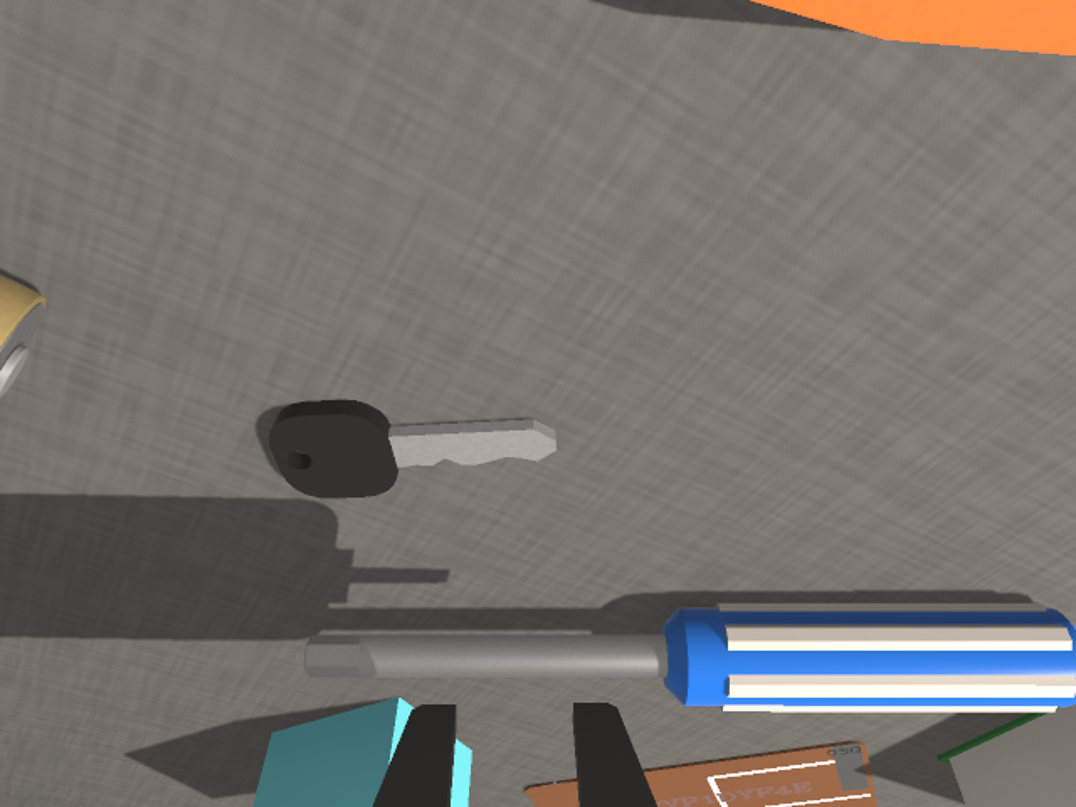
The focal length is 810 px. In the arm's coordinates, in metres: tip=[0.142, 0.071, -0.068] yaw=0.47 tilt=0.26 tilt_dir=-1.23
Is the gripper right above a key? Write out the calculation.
Key: pixel (377, 449)
Going straight down, the gripper lands at: (520, 549)
Offset right in the picture ≈ -0.022 m
Offset up in the picture ≈ 0.028 m
Picture right, in the arm's axes = (cos(yaw), sin(yaw)) = (cos(0.47), sin(0.47)) = (0.892, 0.453)
Picture up, in the arm's axes = (-sin(yaw), cos(yaw)) = (-0.453, 0.892)
Move = offset right × picture right + offset up × picture up = -0.022 × (0.892, 0.453) + 0.028 × (-0.453, 0.892) = (-0.032, 0.015) m
Goal = tip + move = (0.142, 0.071) + (-0.032, 0.015) = (0.110, 0.086) m
Length of the move = √((-0.032)² + 0.015²) = 0.035 m
Lined up (within 0.02 m)? 0.035 ≥ 0.02, so no
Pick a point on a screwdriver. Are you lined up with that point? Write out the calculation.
Screwdriver: pixel (769, 656)
Going straight down, the gripper lands at: (520, 549)
Offset right in the picture ≈ 0.043 m
Offset up in the picture ≈ -0.011 m
Picture right, in the arm's axes = (cos(yaw), sin(yaw)) = (cos(0.47), sin(0.47)) = (0.892, 0.453)
Picture up, in the arm's axes = (-sin(yaw), cos(yaw)) = (-0.453, 0.892)
Move = offset right × picture right + offset up × picture up = 0.043 × (0.892, 0.453) + (-0.011) × (-0.453, 0.892) = (0.043, 0.010) m
Goal = tip + move = (0.142, 0.071) + (0.043, 0.010) = (0.185, 0.081) m
Length of the move = √(0.043² + 0.010²) = 0.044 m
Lined up (within 0.02 m)? 0.044 ≥ 0.02, so no
